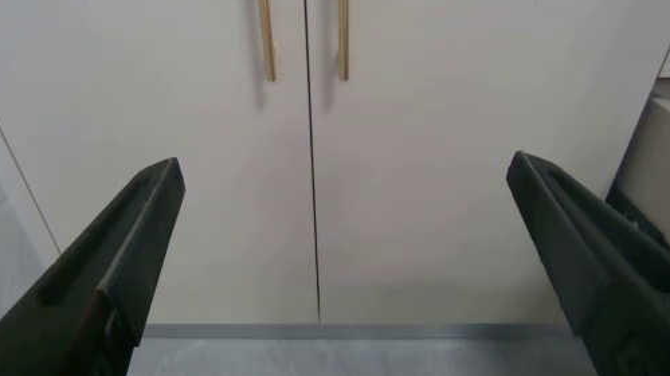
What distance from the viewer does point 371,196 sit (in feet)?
1.94

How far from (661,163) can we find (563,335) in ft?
1.50

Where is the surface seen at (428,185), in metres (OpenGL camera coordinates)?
(0.122, 0.003, -0.586)

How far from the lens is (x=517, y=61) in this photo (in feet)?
1.61

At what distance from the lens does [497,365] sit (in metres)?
0.81

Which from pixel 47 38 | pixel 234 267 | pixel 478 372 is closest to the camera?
pixel 47 38

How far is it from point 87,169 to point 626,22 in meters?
0.65

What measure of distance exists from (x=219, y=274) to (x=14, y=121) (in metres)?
0.34

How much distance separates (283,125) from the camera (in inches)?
20.51

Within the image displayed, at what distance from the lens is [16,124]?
0.50 metres

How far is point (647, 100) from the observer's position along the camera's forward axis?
0.54 m

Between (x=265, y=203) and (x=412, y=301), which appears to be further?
(x=412, y=301)

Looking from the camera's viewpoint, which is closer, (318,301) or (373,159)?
(373,159)

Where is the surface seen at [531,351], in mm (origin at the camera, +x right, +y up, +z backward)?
(369, -309, -838)

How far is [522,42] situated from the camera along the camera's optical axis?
0.48 m

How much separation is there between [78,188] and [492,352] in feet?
2.48

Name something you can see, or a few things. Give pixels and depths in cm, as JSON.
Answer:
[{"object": "cabinet doors", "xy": [451, 144], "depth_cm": 54.9}]

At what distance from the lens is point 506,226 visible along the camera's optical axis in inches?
25.02
